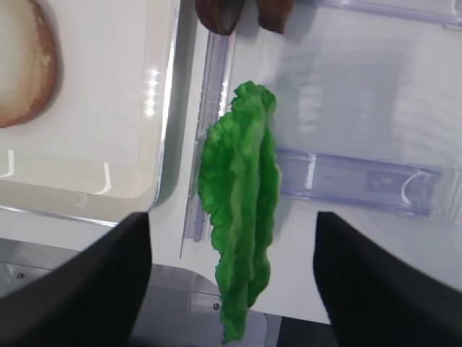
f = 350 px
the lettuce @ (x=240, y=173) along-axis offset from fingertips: 0.5 in.
